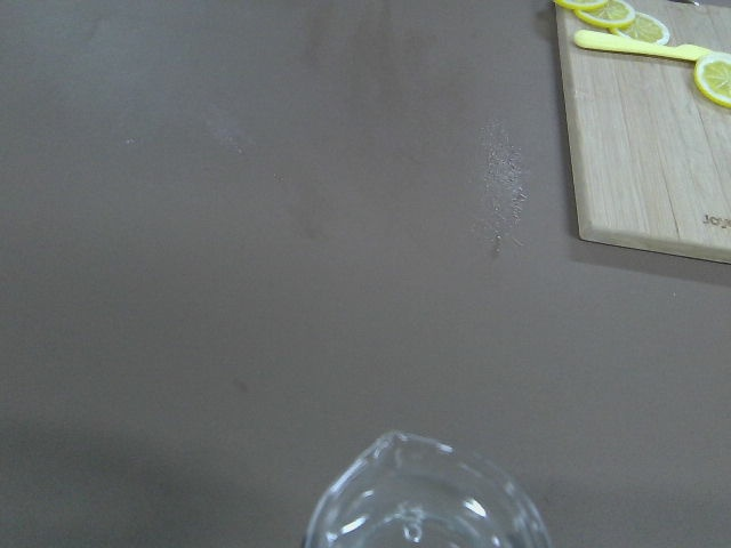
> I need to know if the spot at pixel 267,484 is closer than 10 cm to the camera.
no
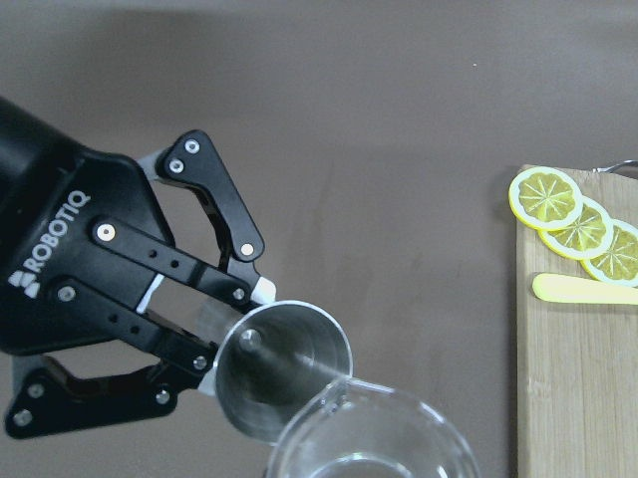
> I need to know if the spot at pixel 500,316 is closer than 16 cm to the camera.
no
